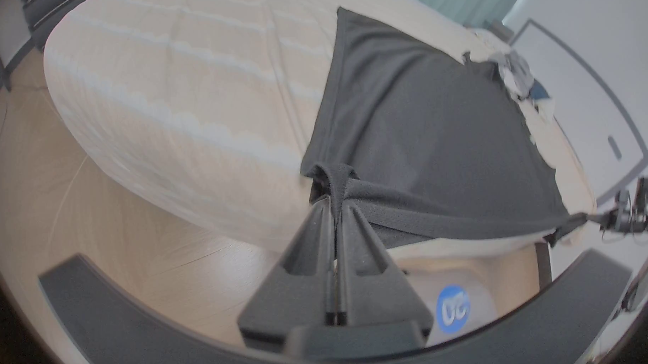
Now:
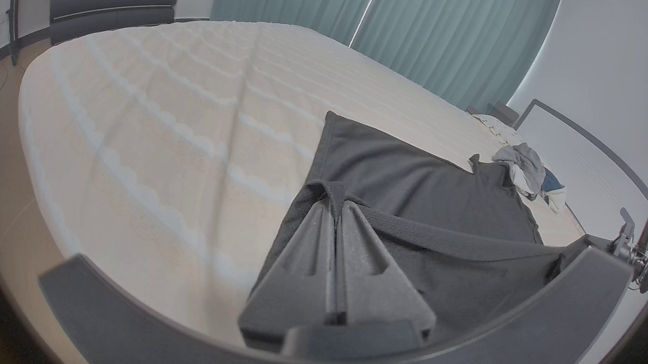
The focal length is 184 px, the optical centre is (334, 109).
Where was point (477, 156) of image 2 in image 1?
[468, 53]
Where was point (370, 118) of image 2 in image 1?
[372, 14]
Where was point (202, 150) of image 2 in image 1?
[254, 29]
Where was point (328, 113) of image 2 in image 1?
[339, 8]
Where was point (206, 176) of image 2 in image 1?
[265, 41]
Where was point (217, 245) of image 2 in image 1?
[287, 76]
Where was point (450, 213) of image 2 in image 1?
[446, 76]
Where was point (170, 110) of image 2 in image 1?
[214, 12]
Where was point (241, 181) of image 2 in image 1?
[290, 44]
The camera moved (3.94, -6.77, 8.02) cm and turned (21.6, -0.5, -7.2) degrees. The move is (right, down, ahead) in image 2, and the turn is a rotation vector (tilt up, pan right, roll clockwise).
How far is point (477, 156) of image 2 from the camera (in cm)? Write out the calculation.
In image 1: (468, 53)
Lens distortion: too large to triangulate
Depth ≈ 42.1 cm
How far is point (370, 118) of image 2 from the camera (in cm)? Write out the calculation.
In image 1: (372, 14)
Lens distortion: too large to triangulate
Depth ≈ 38.6 cm
